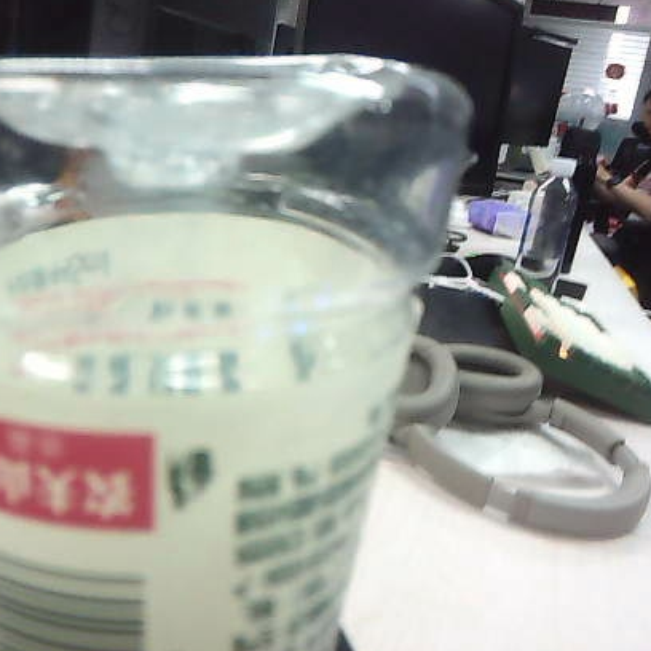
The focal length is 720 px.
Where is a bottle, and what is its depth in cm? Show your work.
Position in the image: (554, 198)
Endpoints: (529, 215), (570, 226)
Apparent size = sqrt((570 - 529)^2 + (226 - 215)^2) = 42 px
Actual size: about 5.7 cm
Depth = focal length * actual size / apparent size = 720 * 5.7 / 42 = 97.7 cm
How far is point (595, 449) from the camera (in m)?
0.55
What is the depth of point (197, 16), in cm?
106.6
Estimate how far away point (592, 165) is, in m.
1.24
